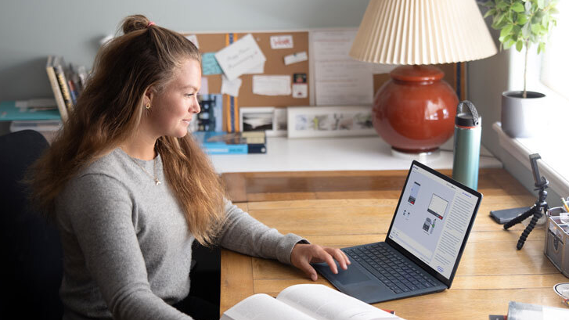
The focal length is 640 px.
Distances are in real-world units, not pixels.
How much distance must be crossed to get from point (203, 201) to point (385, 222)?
480 mm

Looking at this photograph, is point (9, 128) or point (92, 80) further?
point (9, 128)

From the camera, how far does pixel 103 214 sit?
3.91ft

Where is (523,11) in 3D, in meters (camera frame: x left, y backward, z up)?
(-0.65, -1.72, 0.40)

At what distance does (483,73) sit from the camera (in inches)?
89.2

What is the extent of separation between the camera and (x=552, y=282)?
4.34 feet

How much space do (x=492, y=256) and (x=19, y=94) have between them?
1.88 m

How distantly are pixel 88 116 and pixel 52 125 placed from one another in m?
1.14

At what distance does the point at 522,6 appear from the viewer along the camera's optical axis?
1.71 meters

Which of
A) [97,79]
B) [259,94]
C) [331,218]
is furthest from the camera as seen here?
[259,94]

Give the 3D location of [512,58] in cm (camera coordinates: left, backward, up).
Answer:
(-72, -199, 32)

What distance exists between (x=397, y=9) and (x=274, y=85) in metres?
0.65

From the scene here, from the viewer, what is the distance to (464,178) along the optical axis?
165cm

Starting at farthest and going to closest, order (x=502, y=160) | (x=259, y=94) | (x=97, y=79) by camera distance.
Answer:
(x=259, y=94) > (x=502, y=160) > (x=97, y=79)

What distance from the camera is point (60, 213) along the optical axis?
1271 millimetres

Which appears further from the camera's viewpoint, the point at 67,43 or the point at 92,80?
the point at 67,43

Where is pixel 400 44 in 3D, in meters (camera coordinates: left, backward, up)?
(-0.36, -1.97, 0.36)

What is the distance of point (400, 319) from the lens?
1.17 meters

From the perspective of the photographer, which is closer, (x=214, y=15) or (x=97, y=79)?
(x=97, y=79)

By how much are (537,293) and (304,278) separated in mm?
475

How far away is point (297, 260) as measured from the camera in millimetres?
1393

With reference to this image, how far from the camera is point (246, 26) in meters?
2.42

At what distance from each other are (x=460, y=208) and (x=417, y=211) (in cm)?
14
